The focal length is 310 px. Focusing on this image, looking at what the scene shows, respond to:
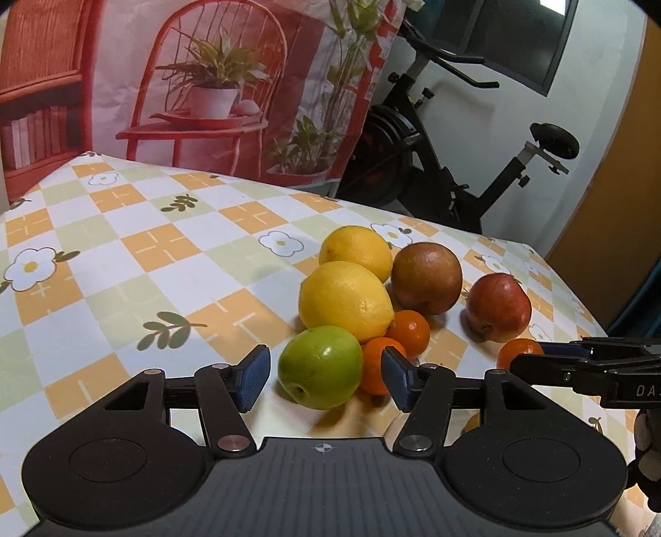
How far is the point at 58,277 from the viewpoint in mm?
174

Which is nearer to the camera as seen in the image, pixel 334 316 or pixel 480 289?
pixel 334 316

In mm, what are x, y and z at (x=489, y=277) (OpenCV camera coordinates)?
(156, -2, 263)

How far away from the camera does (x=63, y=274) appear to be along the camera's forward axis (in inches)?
7.00

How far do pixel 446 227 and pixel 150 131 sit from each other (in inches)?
26.18

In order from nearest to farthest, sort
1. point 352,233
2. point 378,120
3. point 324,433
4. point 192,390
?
point 192,390
point 324,433
point 352,233
point 378,120

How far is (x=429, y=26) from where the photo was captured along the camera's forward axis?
48.36 inches

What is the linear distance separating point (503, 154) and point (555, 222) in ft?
1.30

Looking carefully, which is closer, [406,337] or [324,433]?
[324,433]

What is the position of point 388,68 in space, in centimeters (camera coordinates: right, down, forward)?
(28.5, -93.8, 112.2)

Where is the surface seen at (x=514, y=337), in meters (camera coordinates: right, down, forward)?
(0.179, 0.055, 0.248)

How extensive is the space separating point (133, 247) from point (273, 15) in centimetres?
74.3

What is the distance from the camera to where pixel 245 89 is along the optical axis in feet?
2.28

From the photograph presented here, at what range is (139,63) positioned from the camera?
1.431 ft

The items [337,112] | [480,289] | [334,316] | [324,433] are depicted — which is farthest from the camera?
[337,112]

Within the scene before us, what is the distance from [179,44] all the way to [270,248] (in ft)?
1.92

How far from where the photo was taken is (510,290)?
24.7cm

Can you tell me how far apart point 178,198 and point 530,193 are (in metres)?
1.43

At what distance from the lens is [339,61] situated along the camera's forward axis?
860 mm

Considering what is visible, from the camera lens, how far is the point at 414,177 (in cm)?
125.2

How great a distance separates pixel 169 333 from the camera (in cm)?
18.1

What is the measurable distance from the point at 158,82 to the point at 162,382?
70.2 centimetres

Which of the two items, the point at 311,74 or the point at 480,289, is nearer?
the point at 480,289
